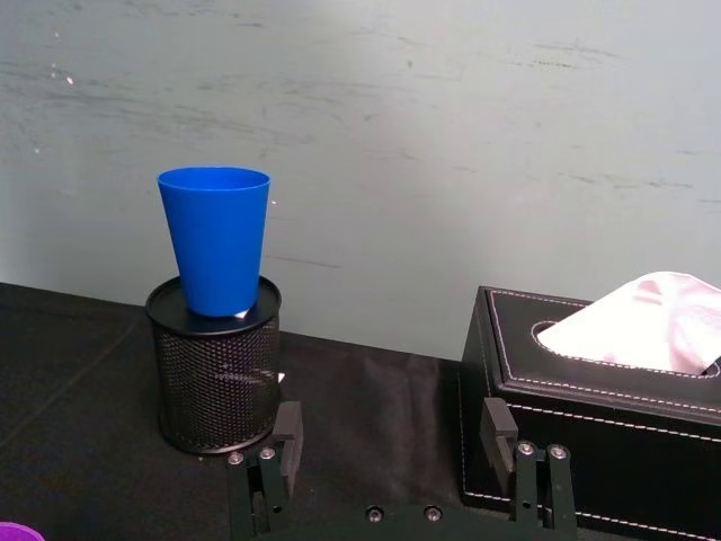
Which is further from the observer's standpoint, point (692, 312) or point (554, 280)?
point (554, 280)

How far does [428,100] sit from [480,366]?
0.392m

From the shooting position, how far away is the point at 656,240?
58.0 centimetres

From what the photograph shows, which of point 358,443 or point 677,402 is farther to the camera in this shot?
point 358,443

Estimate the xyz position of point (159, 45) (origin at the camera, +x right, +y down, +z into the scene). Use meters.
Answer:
(-0.275, -0.310, 0.603)

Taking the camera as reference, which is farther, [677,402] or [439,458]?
[439,458]

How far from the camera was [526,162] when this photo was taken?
0.572 meters

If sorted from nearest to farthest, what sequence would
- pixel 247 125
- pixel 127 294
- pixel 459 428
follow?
pixel 459 428
pixel 247 125
pixel 127 294

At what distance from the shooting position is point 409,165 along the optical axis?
603 millimetres

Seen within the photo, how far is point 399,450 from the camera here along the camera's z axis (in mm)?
309

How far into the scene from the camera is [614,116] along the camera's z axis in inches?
20.89

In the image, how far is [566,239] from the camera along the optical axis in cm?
60.3

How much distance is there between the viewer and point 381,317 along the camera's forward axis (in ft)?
2.342

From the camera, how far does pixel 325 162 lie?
625mm

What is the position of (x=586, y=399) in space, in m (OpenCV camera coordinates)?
(0.121, 0.068, 0.234)

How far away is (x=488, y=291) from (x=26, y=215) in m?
0.813

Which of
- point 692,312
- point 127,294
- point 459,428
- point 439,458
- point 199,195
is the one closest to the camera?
point 199,195

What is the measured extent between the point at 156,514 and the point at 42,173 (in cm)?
69.5

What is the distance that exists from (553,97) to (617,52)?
7.9 centimetres

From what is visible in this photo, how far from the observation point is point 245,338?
0.858 ft

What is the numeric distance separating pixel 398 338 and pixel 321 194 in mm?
264

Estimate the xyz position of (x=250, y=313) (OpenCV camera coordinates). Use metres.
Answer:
(-0.068, 0.027, 0.277)

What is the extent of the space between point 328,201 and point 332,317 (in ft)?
0.647
